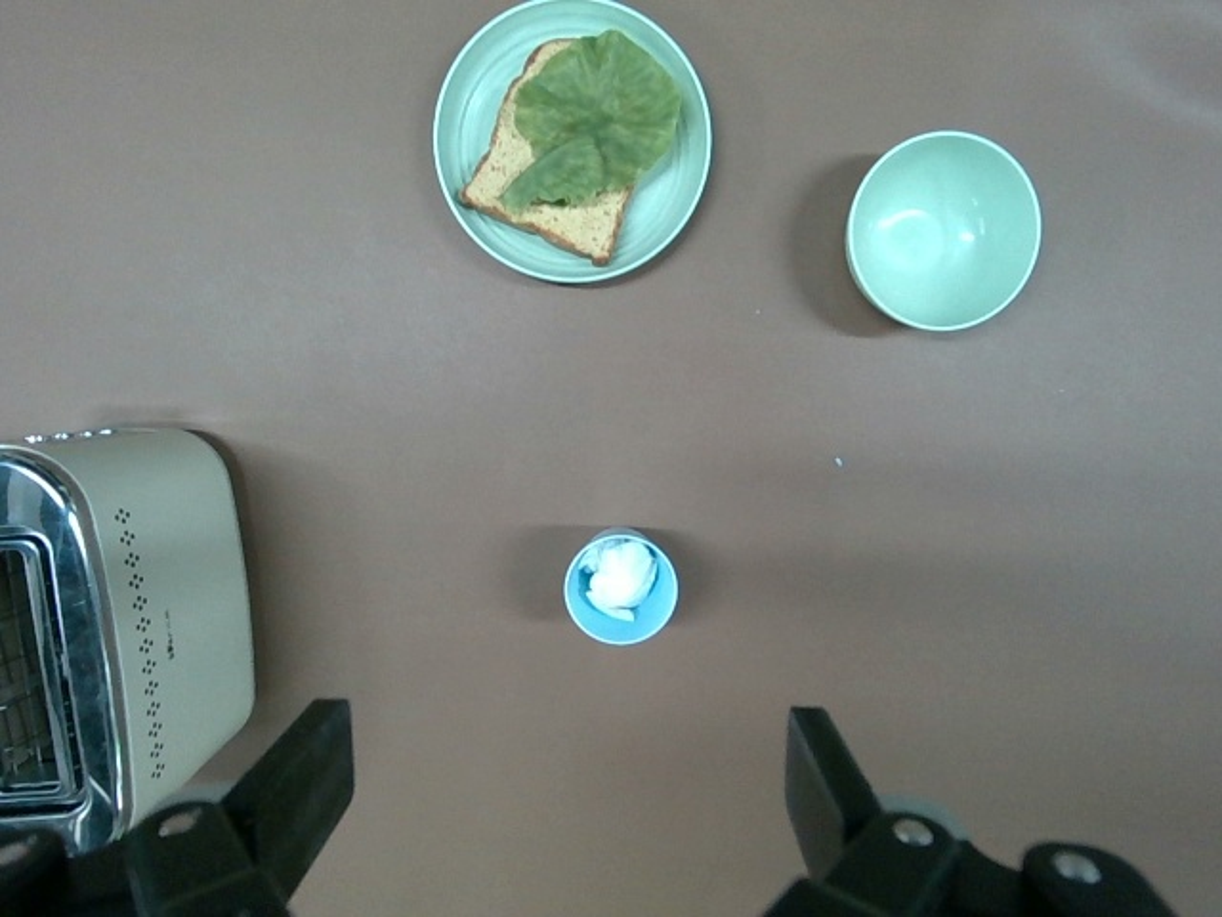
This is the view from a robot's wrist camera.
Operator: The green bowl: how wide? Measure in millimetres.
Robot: Best guess: 132 mm.
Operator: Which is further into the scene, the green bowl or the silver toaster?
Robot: The more distant is the green bowl.
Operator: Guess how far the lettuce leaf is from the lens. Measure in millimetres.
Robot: 524 mm or so.
